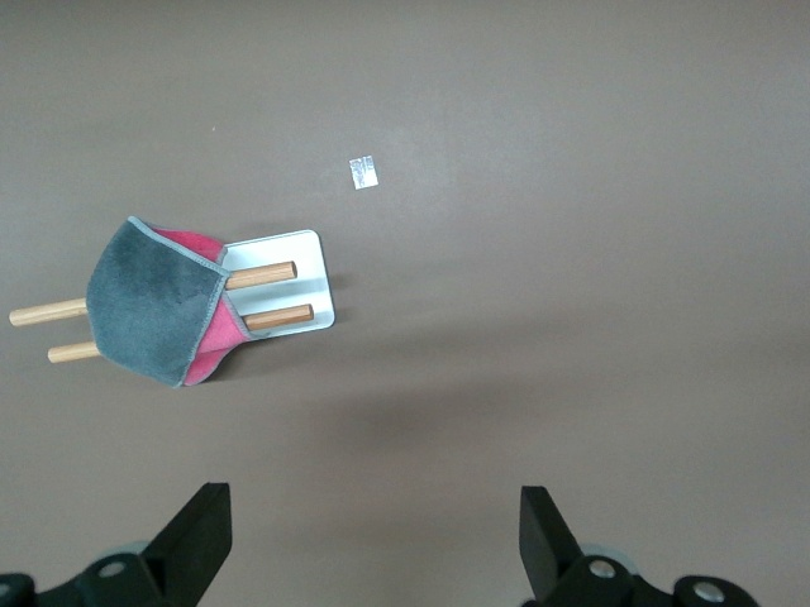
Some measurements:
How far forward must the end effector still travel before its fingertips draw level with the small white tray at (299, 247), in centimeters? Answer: 36.5 centimeters
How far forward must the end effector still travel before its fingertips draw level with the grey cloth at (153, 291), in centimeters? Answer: 24.3 centimeters
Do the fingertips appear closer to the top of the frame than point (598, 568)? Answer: yes
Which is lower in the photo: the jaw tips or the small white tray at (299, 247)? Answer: the jaw tips
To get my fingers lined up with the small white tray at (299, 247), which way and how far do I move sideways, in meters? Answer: 0.106 meters left
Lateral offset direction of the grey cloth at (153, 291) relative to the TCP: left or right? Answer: left
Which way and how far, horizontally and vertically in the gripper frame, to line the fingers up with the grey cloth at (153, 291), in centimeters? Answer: 20.0 centimeters left; 5.5 centimeters up
